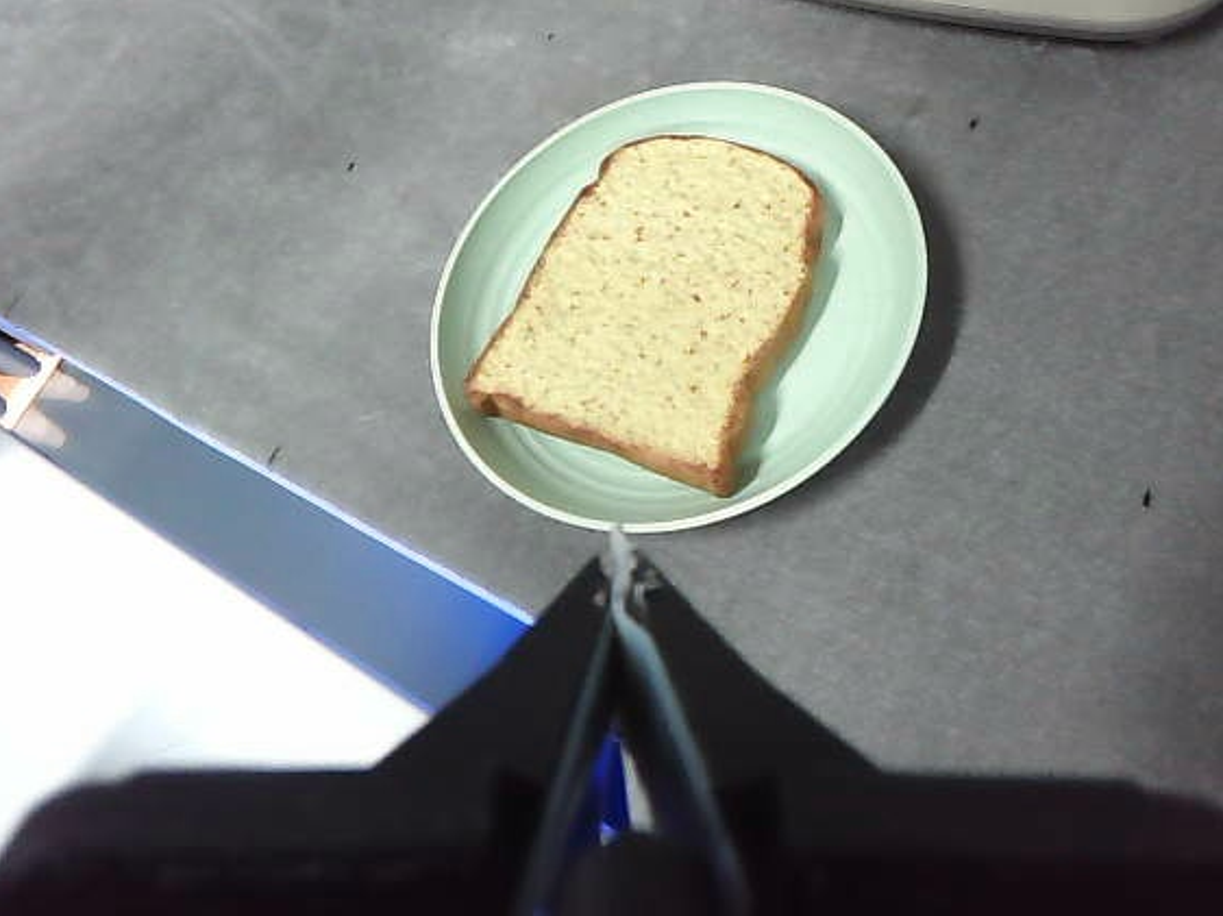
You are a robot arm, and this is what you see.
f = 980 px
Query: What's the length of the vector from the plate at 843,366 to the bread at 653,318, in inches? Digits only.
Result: 2.9
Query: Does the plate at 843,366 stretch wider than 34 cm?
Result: no
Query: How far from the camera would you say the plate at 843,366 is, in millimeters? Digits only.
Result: 365
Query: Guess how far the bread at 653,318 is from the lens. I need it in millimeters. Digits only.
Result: 378
